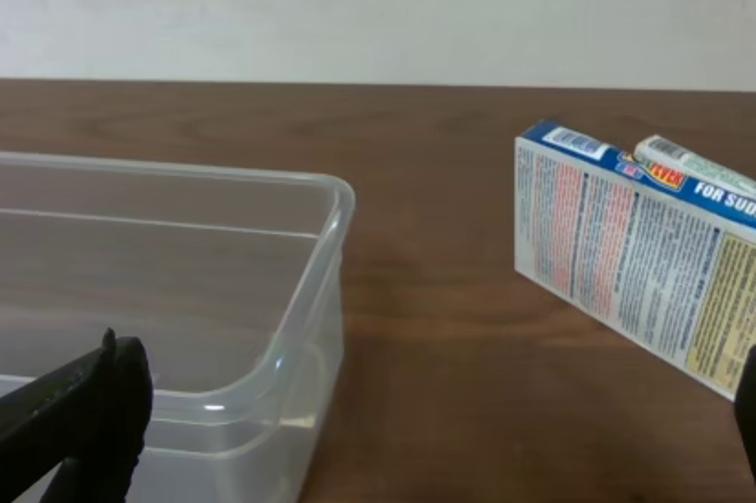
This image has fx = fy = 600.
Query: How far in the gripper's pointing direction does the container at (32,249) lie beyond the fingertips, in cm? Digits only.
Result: 20.5
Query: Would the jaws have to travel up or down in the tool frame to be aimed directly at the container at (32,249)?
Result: down
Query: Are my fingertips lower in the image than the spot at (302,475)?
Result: no
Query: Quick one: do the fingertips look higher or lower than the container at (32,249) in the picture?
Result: lower
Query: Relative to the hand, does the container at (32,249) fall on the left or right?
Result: left
